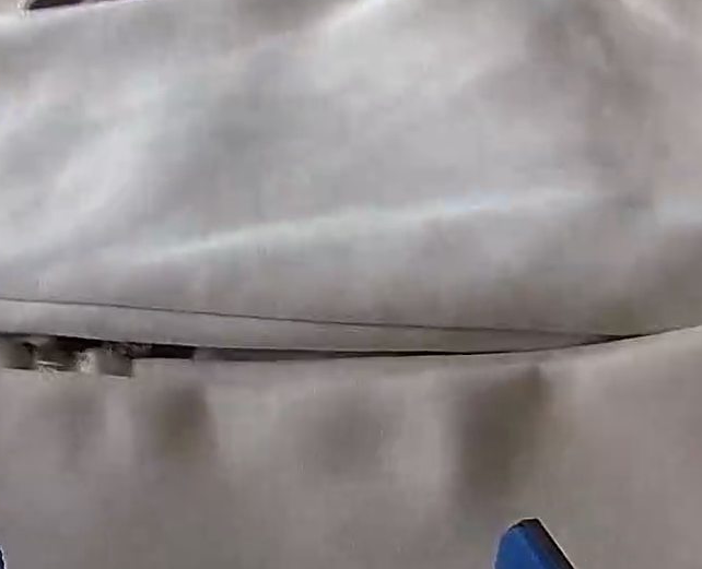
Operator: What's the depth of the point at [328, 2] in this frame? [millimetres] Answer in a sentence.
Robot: The point at [328, 2] has a depth from the camera of 250 millimetres.
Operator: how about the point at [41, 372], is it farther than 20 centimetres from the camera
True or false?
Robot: false
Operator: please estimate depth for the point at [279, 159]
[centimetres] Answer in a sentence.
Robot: Relative to the camera, the point at [279, 159] sits at a depth of 20.4 centimetres.
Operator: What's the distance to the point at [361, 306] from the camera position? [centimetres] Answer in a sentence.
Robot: In this image, the depth of the point at [361, 306] is roughly 17.2 centimetres.
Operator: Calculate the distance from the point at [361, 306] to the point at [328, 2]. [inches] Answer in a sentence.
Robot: Going straight from the point at [361, 306] to the point at [328, 2] covers 5.5 inches.
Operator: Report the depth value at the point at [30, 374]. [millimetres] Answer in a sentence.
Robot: From the lens, the point at [30, 374] is about 166 millimetres away.
